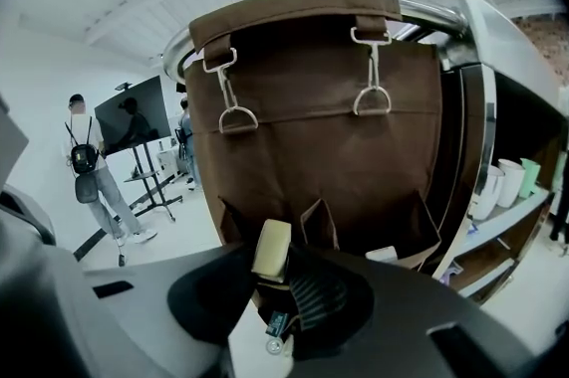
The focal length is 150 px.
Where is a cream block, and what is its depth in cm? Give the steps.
Pixel: (273, 247)
Edge pixels: (256, 247), (287, 253)
Apparent size = √((287 - 256)² + (253 - 247)²) = 32 px
True size ≈ 2.1 cm
Depth = focal length × true size / apparent size = 150 × 2.1 / 32 = 9.8 cm
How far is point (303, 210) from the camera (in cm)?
14.7
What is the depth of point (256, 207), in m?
0.15
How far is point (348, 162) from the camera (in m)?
0.12
